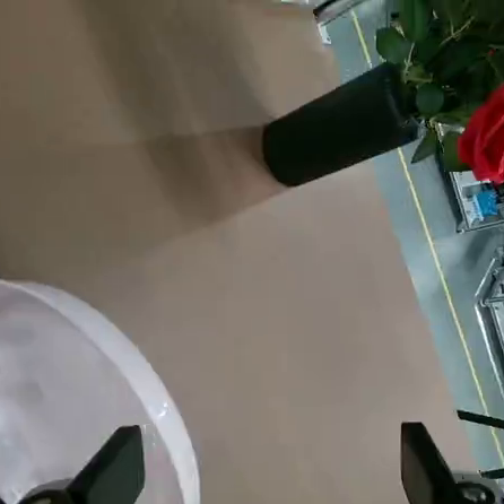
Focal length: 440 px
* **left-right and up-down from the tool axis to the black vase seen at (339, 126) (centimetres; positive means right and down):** 5, -18
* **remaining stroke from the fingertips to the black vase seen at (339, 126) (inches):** 15
